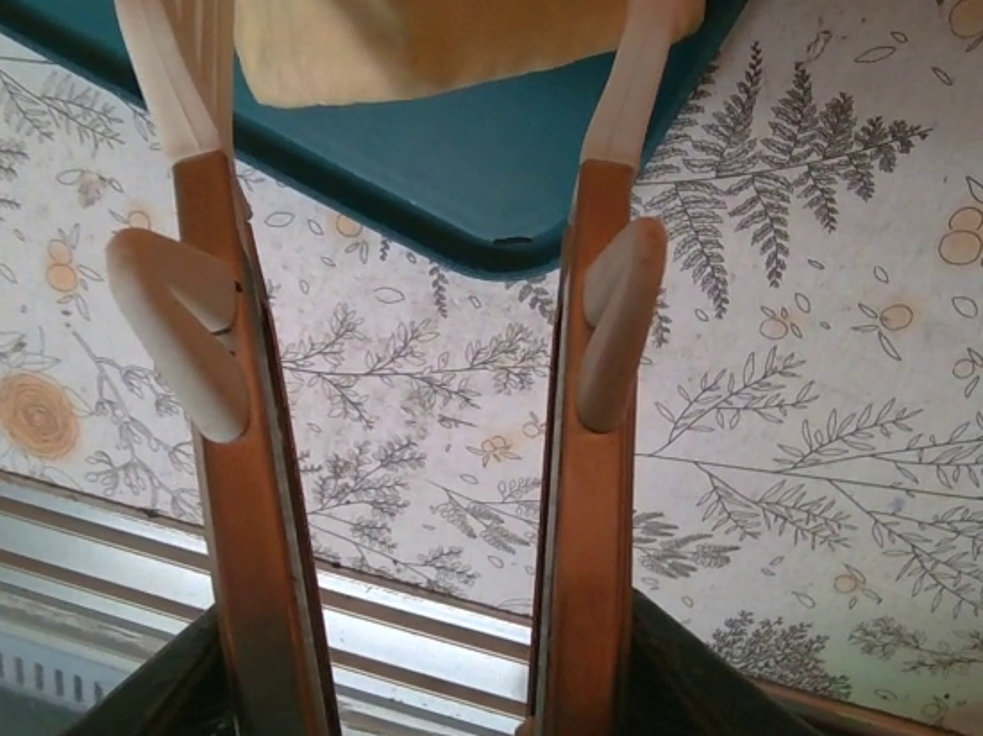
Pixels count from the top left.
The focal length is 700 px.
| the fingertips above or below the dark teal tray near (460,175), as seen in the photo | Below. |
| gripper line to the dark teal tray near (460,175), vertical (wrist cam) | Up 0.035m. |
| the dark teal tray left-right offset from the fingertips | Right 0.012m. |
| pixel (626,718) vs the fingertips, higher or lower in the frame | Lower. |
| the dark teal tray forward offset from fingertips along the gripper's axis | 0.149m. |
